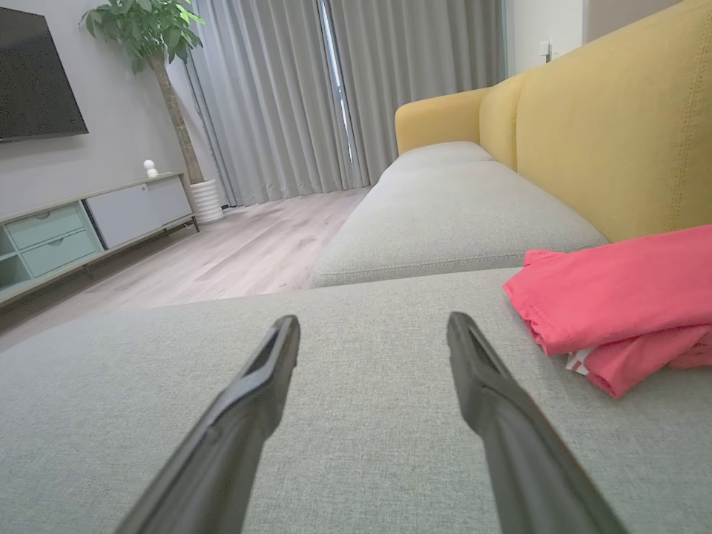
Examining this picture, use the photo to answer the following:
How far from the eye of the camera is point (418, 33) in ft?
10.76

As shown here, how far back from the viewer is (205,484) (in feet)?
0.19

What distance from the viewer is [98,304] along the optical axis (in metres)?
1.84

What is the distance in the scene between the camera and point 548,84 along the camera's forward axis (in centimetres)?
104.6

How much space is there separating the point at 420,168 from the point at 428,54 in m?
2.26

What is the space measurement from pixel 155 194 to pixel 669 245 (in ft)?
9.84

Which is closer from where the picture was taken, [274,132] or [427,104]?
[427,104]

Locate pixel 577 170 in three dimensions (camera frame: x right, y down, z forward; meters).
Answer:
(0.495, -0.215, 0.812)

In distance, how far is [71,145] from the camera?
2513mm

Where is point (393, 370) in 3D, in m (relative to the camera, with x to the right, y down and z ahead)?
(0.030, 0.082, 0.284)

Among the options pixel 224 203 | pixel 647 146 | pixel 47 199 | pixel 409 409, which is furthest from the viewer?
pixel 224 203

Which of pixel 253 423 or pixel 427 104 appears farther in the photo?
pixel 427 104

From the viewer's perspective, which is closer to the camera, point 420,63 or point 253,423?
point 253,423

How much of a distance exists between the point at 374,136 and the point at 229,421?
12.520 feet

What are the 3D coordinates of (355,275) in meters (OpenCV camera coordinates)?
(-0.001, 0.016, 0.656)

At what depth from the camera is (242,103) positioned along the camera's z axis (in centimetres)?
380.5

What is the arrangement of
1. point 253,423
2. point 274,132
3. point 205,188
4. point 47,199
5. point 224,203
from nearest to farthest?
point 253,423 < point 47,199 < point 205,188 < point 274,132 < point 224,203

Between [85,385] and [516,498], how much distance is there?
0.43 m

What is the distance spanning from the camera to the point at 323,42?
346.0 cm

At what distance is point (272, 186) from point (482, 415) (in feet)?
13.69

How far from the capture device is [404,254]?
2.158 ft

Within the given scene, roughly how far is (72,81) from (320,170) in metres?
2.06

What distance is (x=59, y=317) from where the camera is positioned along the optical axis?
177.9 centimetres
